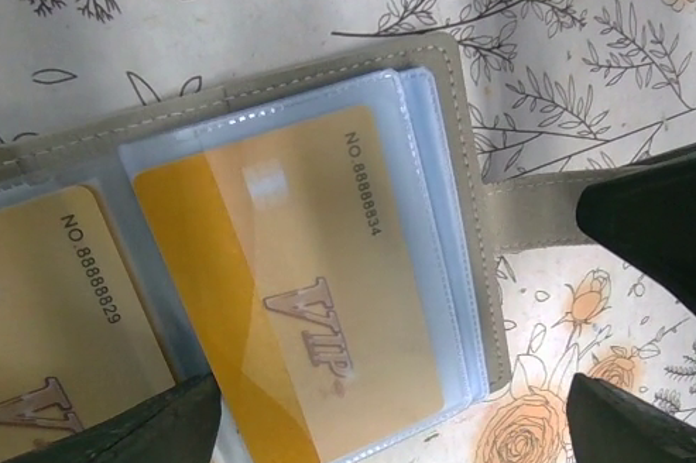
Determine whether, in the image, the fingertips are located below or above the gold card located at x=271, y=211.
Below
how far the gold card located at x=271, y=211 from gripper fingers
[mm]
About 52 mm
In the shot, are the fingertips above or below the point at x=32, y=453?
Above
